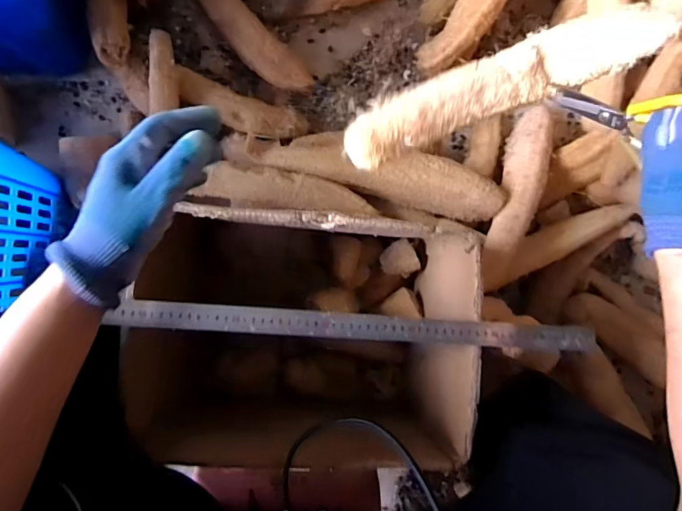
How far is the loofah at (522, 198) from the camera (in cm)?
76.1
